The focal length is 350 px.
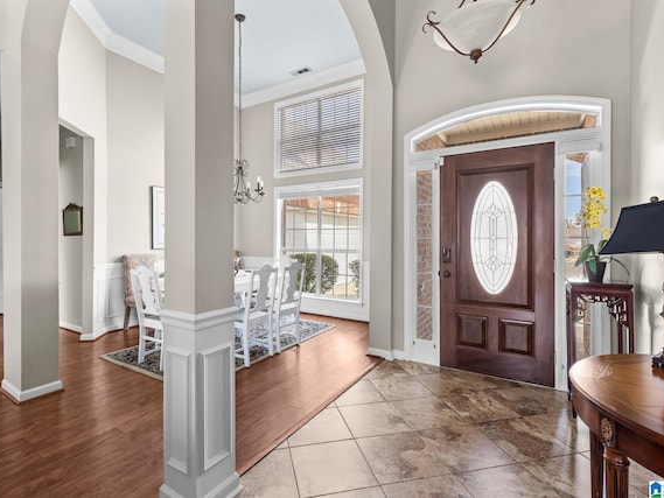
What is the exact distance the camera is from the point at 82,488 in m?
1.77

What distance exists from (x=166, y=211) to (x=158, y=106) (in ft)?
14.7

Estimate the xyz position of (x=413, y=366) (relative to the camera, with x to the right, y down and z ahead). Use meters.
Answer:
(0.82, 1.19, 3.62)

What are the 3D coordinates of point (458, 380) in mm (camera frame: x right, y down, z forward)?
(1149, 1206, 3286)

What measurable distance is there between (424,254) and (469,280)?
517 millimetres

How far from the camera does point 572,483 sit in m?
1.91

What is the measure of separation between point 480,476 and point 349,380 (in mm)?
1443

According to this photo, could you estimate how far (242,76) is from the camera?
5.85m

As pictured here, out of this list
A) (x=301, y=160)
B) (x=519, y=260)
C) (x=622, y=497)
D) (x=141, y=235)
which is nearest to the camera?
(x=622, y=497)

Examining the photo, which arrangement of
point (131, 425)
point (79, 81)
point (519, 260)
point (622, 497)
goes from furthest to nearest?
point (79, 81) → point (519, 260) → point (131, 425) → point (622, 497)

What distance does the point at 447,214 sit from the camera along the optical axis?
11.7 feet

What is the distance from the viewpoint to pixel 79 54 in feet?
13.2

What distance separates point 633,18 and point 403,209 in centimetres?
226

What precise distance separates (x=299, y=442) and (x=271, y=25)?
4683 mm

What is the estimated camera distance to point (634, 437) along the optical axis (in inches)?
41.0

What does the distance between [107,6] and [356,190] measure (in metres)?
3.90

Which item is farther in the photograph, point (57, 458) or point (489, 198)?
point (489, 198)

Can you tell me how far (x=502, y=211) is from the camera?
10.9 ft

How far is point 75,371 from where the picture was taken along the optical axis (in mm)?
3339

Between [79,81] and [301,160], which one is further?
[301,160]

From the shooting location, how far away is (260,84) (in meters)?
6.14

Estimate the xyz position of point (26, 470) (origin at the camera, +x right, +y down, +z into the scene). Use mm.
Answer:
(-1697, 1228, 1904)

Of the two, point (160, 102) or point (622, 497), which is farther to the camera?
point (160, 102)
